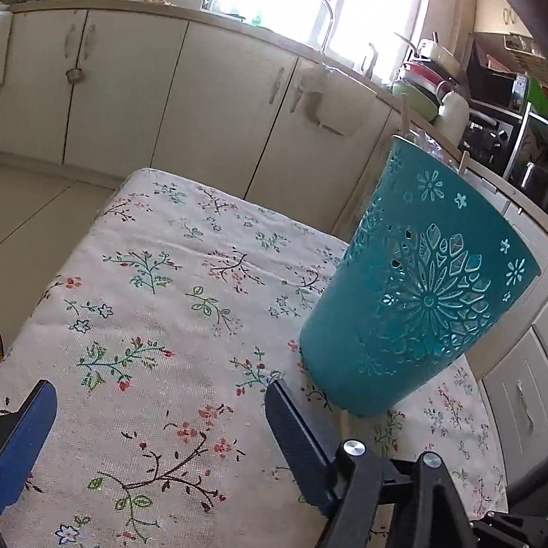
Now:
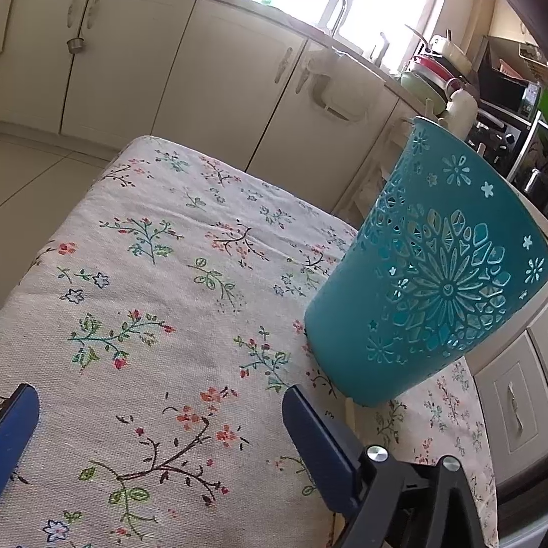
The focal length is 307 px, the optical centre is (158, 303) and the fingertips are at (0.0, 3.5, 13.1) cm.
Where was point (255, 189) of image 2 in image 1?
[251, 215]
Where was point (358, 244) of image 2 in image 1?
[344, 264]
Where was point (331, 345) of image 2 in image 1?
[324, 361]
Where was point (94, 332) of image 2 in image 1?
[100, 358]
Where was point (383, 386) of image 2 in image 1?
[376, 396]
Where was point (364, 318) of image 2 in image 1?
[352, 334]
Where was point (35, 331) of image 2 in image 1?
[46, 358]
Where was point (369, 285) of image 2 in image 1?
[354, 302]
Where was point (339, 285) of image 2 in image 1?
[328, 304]
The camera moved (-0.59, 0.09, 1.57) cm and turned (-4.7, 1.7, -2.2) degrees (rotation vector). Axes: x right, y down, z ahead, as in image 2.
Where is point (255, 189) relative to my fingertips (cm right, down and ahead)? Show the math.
Match in image 1: (251, 215)
Lens distortion: too large to triangulate
Depth by eye ~ 31.0 cm
Right of the camera ~ 10.6 cm
Down from the camera ~ -12.6 cm
From the fingertips = (right, down, depth) - fingertips = (10.6, -12.6, 31.0) - (0.0, 3.5, 13.1) = (10.6, -16.1, 17.9) cm
Between the fingers? no
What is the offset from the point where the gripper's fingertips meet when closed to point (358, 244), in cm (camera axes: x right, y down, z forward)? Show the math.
Match in image 1: (344, 264)
Lens distortion: too large to triangulate
Depth by eye ~ 15.4 cm
Right of the camera ~ 12.0 cm
Down from the camera ~ -3.5 cm
From the fingertips = (right, down, depth) - fingertips = (12.0, -3.5, 15.4) - (0.0, 3.5, 13.1) = (12.0, -7.0, 2.3) cm
Between the fingers? no
